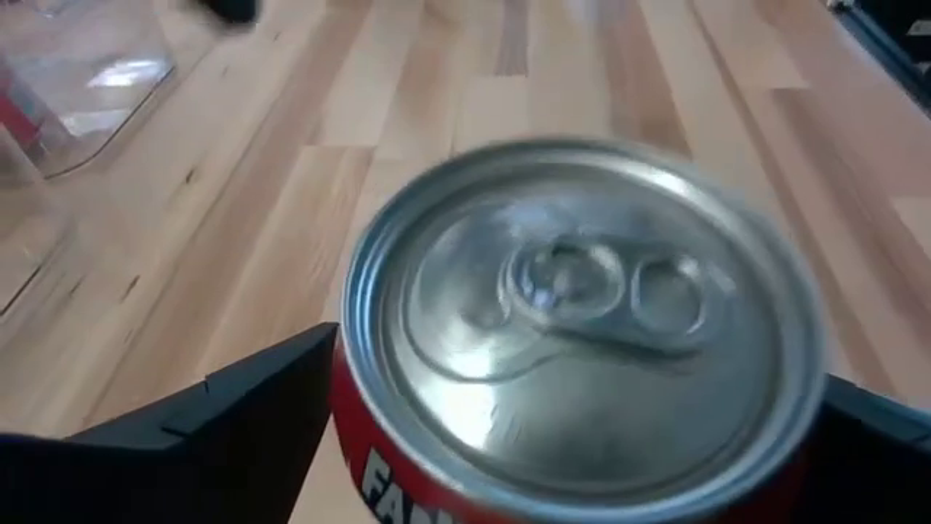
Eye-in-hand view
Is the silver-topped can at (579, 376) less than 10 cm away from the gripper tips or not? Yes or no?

yes

